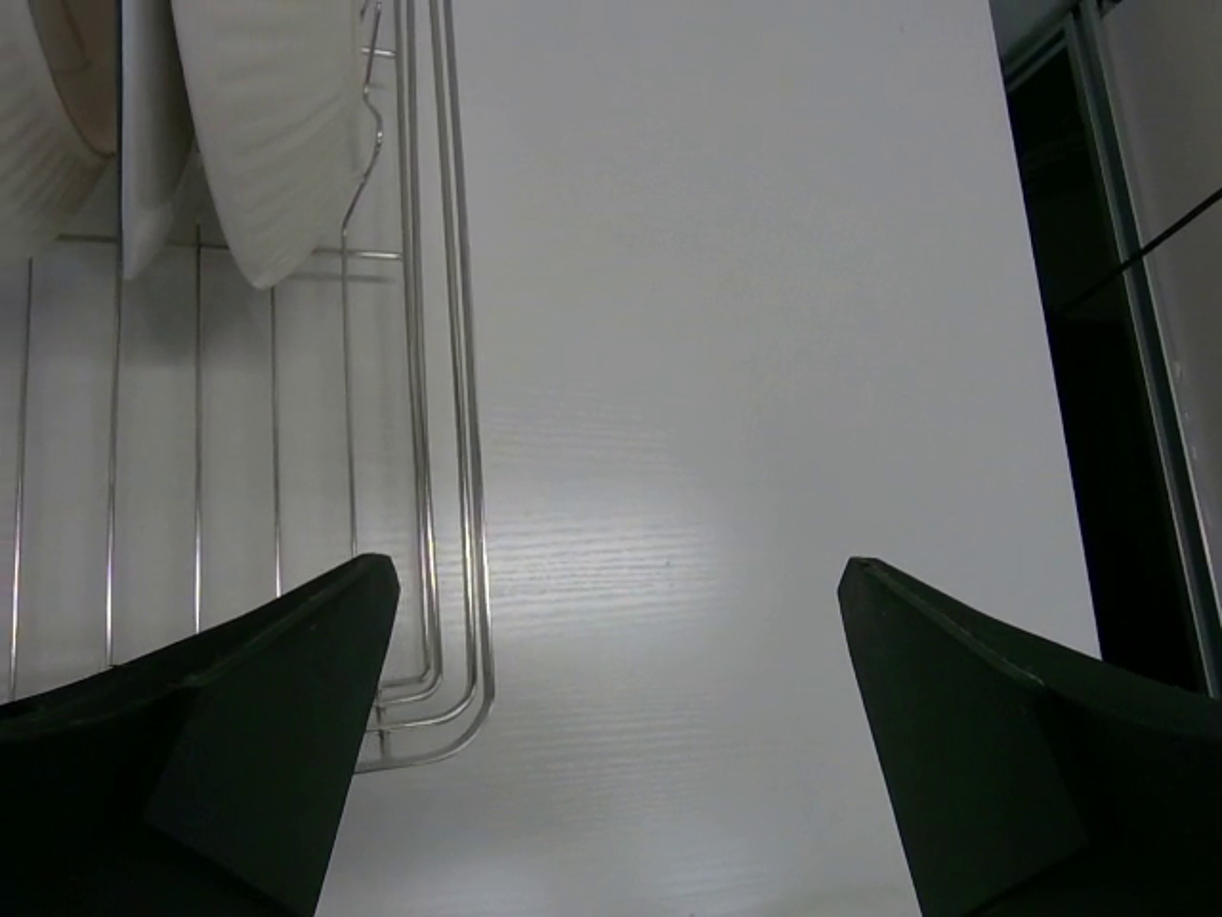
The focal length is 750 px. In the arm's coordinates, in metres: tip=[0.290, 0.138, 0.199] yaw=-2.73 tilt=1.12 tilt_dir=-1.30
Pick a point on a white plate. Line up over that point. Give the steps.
White plate: pixel (270, 65)
Going straight down, the gripper lands at: (486, 623)
Error right in the image ≈ -0.084 m
Error up in the image ≈ 0.143 m
Image right, in the arm's axes = (cos(yaw), sin(yaw)) = (cos(-2.73), sin(-2.73)) = (-0.916, -0.400)
Image up, in the arm's axes = (-sin(yaw), cos(yaw)) = (0.400, -0.916)
Move = error right × image right + error up × image up = -0.084 × (-0.916, -0.400) + 0.143 × (0.400, -0.916) = (0.134, -0.097) m
New position = tip + move = (0.290, 0.138) + (0.134, -0.097) = (0.424, 0.041) m
Length of the move = √(0.134² + (-0.097)²) = 0.165 m
Lined up to begin with (within 0.02 m)? 0.165 ≥ 0.02, so no
